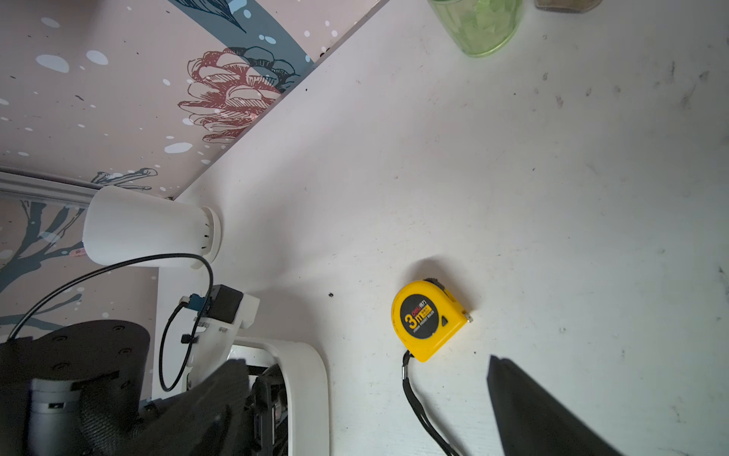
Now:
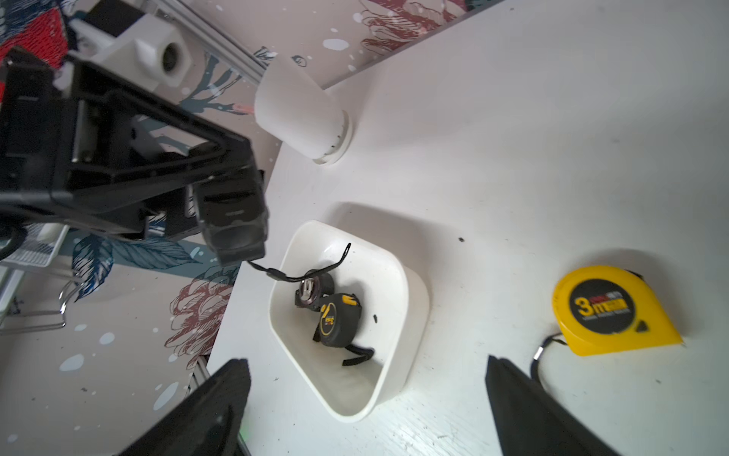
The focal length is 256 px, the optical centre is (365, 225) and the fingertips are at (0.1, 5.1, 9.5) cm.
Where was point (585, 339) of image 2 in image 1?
[420, 347]
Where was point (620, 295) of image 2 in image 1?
[425, 302]
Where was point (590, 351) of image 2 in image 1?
[426, 355]
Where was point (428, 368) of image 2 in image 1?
[343, 429]
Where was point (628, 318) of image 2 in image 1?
[435, 318]
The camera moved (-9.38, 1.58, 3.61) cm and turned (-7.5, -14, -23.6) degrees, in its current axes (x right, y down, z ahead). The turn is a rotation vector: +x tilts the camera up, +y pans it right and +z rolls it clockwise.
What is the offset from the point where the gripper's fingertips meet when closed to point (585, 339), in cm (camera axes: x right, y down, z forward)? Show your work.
In image 1: (420, 347)
Lens distortion: small
Without the rotation = (420, 347) rotated by (7.5, 14, 23.6) degrees = (434, 339)
Shift in x = 434 - 585 = -151 px
Pixels from centre = 434 - 365 = 69 px
Depth = (focal length * move right - pixels from centre * move ahead) / shift = (256 * (-9.38) - 69 * 3.61) / (-151) = (-2401.28 - 249.09) / (-151) = -2650.37 / (-151) = 17.6 cm
Right of the camera ~ 15.2 cm
Down from the camera ~ 7.3 cm
From the fingertips = (right, down, depth) - fingertips = (15.2, 7.3, 17.6) - (0.1, 5.1, 9.5) = (15.1, 2.2, 8.1) cm
Between the fingers? no
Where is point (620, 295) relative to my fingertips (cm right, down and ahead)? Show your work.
In image 1: (425, 302)
Lens distortion: small
Without the rotation = (425, 302) rotated by (7.5, 14, 23.6) degrees = (459, 303)
Shift in x = 459 - 620 = -161 px
Pixels from centre = 459 - 365 = 94 px
Depth = (focal length * move right - pixels from centre * move ahead) / shift = (256 * (-9.38) - 94 * 3.61) / (-161) = (-2401.28 - 339.34) / (-161) = -2740.62 / (-161) = 17.0 cm
Right of the camera ~ 17.0 cm
Down from the camera ~ 4.4 cm
From the fingertips = (right, down, depth) - fingertips = (17.0, 4.4, 17.0) - (0.1, 5.1, 9.5) = (16.9, -0.7, 7.5) cm
Between the fingers? no
